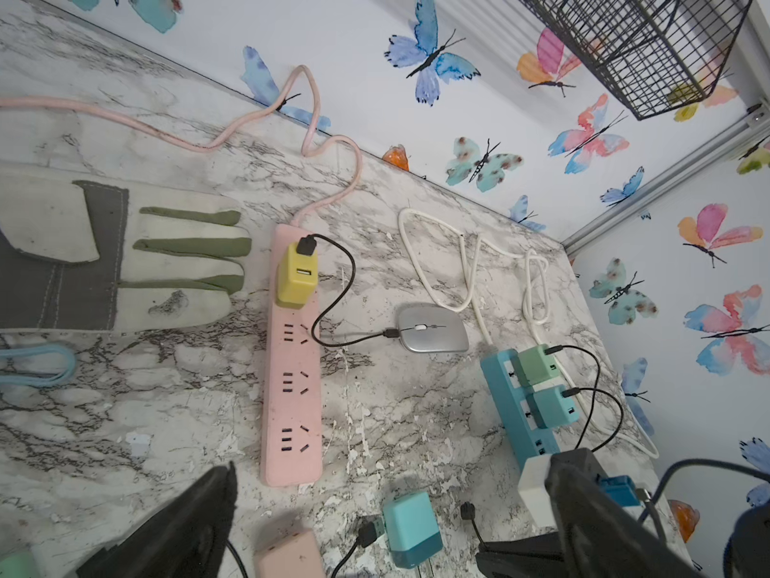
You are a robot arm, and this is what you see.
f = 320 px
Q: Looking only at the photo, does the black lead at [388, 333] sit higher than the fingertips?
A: yes
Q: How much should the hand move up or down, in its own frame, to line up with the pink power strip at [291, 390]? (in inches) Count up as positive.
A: -4
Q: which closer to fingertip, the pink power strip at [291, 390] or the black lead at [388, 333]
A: pink power strip
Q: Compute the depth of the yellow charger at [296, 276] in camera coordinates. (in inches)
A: 11
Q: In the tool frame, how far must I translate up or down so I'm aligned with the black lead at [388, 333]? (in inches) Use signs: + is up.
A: -5
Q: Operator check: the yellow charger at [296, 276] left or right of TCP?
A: left
